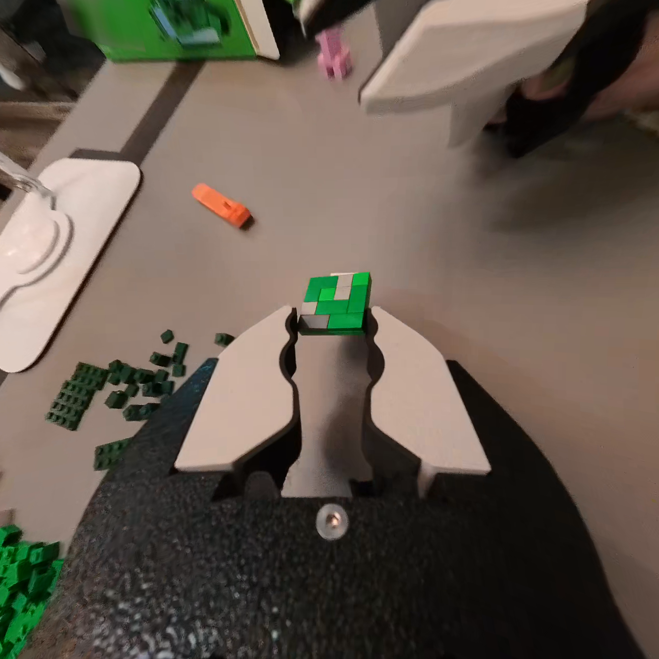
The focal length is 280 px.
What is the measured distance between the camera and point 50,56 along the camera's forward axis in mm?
1961

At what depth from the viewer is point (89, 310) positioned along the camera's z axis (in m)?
0.242

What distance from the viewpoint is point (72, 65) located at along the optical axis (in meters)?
1.984

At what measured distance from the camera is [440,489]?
0.060 m

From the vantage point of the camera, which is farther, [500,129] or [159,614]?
[500,129]

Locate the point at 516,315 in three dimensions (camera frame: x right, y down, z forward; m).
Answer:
(0.101, -0.008, 0.150)

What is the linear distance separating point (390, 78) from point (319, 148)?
17.0 centimetres

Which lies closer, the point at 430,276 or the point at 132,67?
the point at 430,276

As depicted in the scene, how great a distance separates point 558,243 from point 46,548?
359 mm

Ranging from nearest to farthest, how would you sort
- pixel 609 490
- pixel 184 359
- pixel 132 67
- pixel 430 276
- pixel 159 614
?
pixel 159 614 → pixel 609 490 → pixel 430 276 → pixel 184 359 → pixel 132 67

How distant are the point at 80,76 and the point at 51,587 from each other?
3.084 m

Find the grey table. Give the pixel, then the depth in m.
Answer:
(463, 285), 0.162 m

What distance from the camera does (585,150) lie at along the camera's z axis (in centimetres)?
16.7

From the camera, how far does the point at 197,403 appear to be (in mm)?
77

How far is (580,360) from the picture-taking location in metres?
0.136

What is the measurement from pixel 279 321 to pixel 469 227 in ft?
0.448

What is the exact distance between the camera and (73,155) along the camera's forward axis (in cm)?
33.1

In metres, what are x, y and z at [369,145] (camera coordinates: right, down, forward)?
(0.031, -0.142, 0.214)
